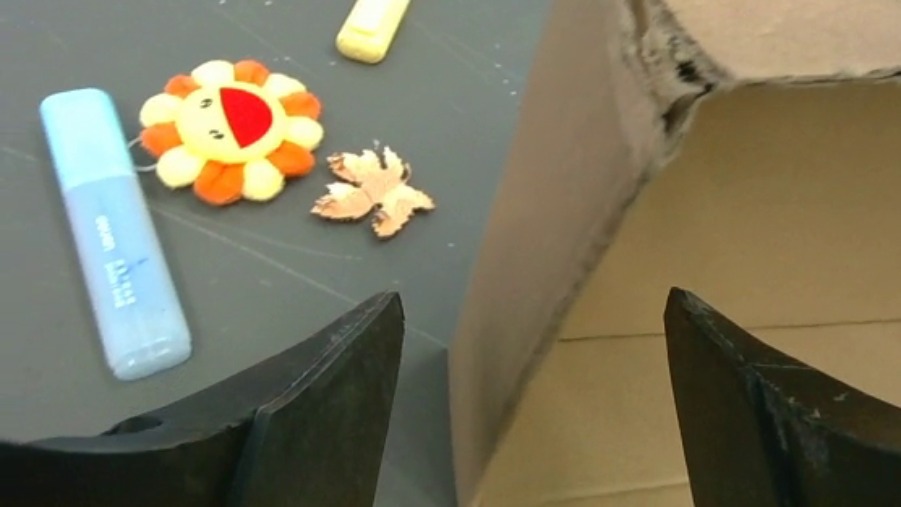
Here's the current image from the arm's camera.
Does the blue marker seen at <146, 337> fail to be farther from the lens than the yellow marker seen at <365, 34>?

Yes.

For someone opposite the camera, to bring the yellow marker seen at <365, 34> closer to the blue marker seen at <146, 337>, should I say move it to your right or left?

Right.

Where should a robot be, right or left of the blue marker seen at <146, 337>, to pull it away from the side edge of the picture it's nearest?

Right.

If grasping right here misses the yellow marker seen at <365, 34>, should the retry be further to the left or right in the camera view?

Left.

